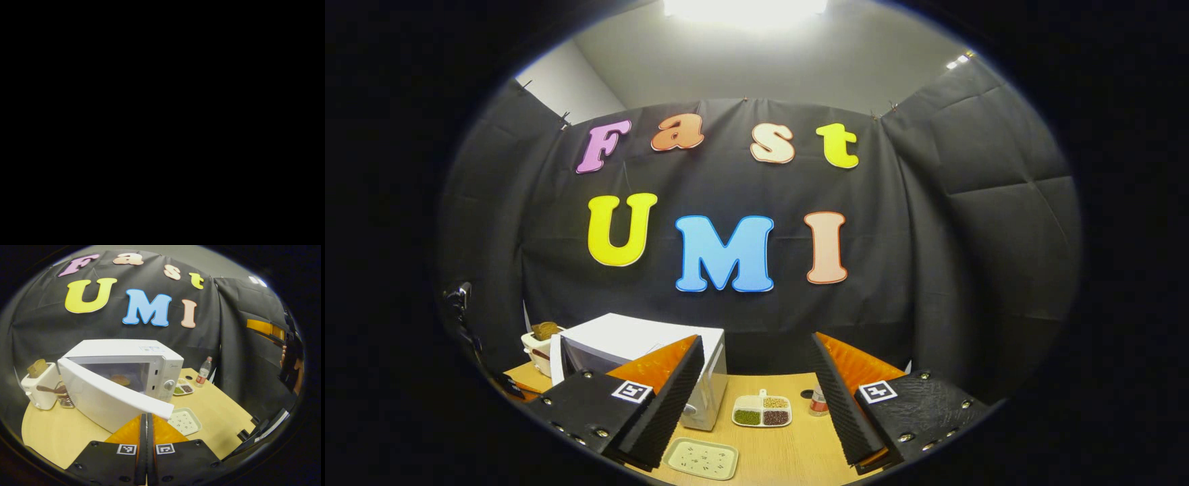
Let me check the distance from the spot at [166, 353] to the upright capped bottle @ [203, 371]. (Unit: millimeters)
353
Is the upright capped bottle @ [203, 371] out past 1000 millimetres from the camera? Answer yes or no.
No
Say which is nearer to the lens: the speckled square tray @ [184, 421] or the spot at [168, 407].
spot at [168, 407]
